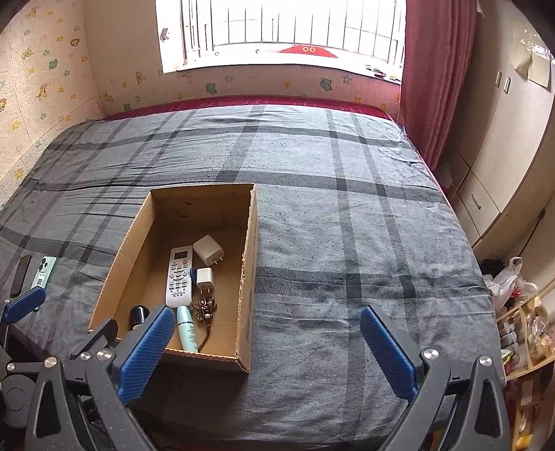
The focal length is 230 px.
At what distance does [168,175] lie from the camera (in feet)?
2.035

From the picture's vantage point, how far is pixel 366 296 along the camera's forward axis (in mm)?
366

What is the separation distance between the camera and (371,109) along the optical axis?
114.7cm

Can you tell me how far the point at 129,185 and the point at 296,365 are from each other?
0.671m

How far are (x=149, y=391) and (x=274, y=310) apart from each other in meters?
0.253

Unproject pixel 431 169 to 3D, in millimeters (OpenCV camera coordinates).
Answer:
(983, -370, 1173)

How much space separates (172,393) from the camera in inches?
9.56

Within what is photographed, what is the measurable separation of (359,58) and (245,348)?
2058 millimetres

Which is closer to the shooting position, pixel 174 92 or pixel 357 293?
pixel 357 293

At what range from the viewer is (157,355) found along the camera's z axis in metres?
0.084

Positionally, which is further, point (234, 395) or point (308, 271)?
point (308, 271)

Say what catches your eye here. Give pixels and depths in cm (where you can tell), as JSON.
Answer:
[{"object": "grey plaid bed cover", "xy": [347, 243], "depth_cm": 44.6}, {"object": "black phone", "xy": [19, 270]}, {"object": "open cardboard box", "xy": [249, 238], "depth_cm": 32.1}, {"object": "teal phone", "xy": [42, 270]}, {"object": "teal tube", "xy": [186, 329], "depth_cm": 29.9}, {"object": "wardrobe", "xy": [511, 150]}]

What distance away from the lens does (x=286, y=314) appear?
0.348m

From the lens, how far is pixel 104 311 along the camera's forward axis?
24.1cm

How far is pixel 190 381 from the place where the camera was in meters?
0.261

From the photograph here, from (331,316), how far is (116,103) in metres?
1.898

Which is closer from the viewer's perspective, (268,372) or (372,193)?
(268,372)

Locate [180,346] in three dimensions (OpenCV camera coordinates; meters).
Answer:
(-0.155, 0.191, 0.301)
